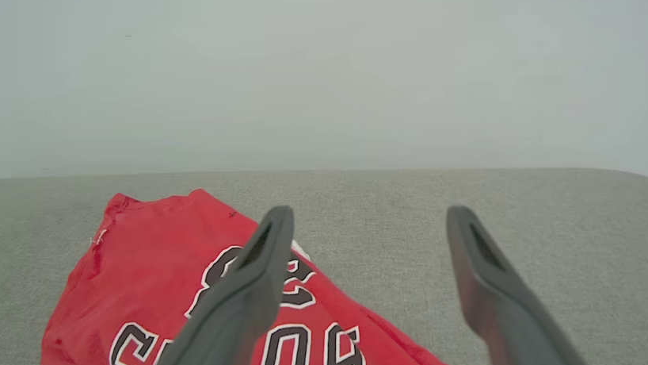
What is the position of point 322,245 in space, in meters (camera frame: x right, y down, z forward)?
(-0.002, 0.059, 0.360)

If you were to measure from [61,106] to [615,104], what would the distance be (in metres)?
0.927

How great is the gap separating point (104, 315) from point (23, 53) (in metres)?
0.612

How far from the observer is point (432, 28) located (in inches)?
21.77

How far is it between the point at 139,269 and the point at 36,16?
0.546 m

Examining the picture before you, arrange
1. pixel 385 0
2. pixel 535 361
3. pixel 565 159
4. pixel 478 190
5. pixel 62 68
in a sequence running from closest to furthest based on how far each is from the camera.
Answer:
pixel 535 361
pixel 478 190
pixel 385 0
pixel 565 159
pixel 62 68

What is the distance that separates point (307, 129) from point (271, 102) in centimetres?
7.3

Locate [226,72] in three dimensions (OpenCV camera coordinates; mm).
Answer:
(-153, -174, 635)

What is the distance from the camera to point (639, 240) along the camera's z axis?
32.7 centimetres

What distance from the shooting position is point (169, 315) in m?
0.269

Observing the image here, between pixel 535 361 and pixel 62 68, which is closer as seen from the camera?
pixel 535 361

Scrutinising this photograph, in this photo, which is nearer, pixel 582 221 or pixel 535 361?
pixel 535 361

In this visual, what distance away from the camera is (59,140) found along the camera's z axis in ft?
2.470

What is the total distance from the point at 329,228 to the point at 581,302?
0.746ft

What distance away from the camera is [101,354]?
244 millimetres

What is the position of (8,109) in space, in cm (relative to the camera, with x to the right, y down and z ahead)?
(-56.7, -13.0, 73.8)

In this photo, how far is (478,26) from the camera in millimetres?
542

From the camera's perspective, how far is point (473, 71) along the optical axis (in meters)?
0.571

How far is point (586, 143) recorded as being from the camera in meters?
0.594

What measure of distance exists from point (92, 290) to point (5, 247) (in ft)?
0.579

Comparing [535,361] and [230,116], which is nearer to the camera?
[535,361]

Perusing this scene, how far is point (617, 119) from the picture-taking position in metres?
0.568

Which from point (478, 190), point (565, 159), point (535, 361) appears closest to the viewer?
point (535, 361)
